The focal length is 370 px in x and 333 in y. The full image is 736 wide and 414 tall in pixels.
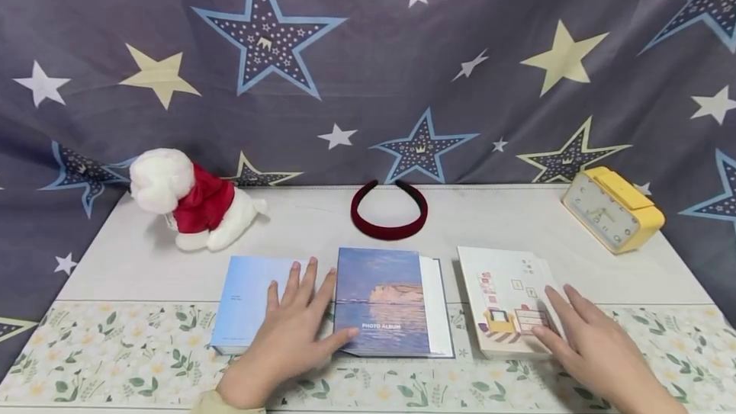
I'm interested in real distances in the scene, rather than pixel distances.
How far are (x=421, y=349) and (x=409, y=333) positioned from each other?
0.027 metres

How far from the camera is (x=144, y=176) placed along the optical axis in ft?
1.705

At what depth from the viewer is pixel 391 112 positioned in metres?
0.595

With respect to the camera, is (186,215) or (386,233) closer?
(186,215)

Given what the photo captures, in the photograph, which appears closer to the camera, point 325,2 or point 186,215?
point 325,2

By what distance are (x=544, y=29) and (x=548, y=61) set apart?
2.03 inches

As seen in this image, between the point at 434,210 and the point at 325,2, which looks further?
the point at 434,210

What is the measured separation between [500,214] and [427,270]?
8.21 inches

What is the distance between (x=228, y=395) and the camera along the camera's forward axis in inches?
14.31

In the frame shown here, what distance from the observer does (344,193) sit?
0.743m

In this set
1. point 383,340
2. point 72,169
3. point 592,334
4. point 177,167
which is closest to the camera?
point 592,334

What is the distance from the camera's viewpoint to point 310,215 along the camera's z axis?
0.682 metres

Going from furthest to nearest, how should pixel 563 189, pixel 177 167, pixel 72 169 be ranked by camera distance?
pixel 563 189 > pixel 72 169 > pixel 177 167

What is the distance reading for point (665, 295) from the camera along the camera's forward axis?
56.7 centimetres

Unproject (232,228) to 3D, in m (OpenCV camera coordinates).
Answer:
(-0.231, 0.041, 0.623)

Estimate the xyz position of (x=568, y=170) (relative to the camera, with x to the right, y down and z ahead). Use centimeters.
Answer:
(38.4, -7.9, 71.9)

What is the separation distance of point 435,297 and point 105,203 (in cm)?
62.9

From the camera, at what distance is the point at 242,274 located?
53.9 cm

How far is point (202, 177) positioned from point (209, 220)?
0.078 m

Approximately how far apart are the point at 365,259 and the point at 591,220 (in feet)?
1.355

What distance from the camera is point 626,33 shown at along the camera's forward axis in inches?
18.94

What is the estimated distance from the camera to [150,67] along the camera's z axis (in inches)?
21.11

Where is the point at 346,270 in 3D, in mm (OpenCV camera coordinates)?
(-32, 108, 558)
